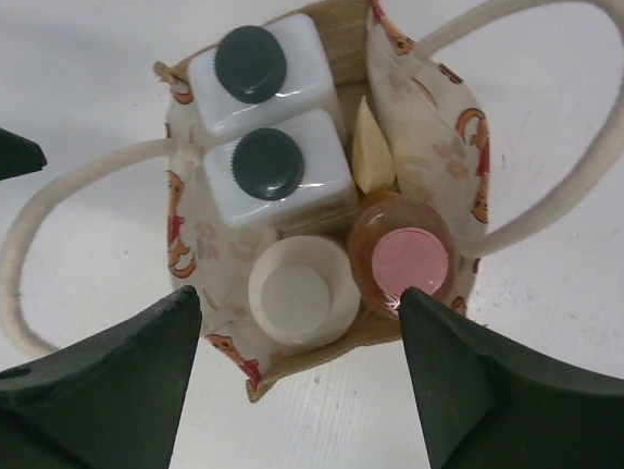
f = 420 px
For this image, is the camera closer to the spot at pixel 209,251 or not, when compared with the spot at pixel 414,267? no
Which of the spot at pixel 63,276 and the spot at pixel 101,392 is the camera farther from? spot at pixel 63,276
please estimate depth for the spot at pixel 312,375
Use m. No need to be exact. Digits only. 0.38
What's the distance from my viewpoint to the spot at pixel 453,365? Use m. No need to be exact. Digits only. 0.10
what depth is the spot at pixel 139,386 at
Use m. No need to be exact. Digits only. 0.09
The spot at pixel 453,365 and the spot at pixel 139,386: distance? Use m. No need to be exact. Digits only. 0.07
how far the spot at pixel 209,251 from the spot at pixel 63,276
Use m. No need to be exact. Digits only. 0.23
